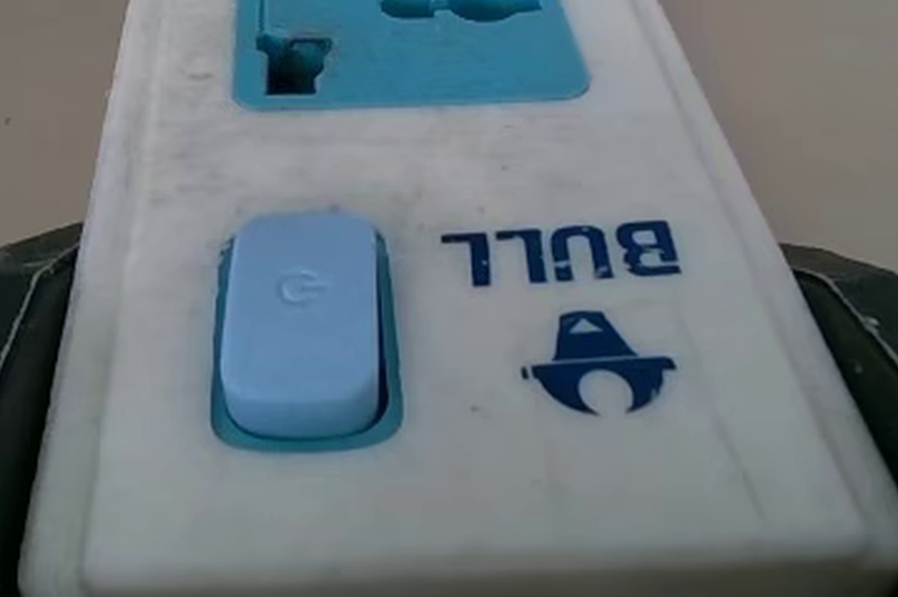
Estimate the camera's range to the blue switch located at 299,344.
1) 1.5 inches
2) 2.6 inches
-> 2
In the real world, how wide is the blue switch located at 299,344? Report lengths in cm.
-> 1.1 centimeters
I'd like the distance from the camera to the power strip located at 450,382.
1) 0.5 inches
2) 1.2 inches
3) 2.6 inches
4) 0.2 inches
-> 3
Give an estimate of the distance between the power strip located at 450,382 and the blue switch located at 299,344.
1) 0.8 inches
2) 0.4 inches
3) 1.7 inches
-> 2
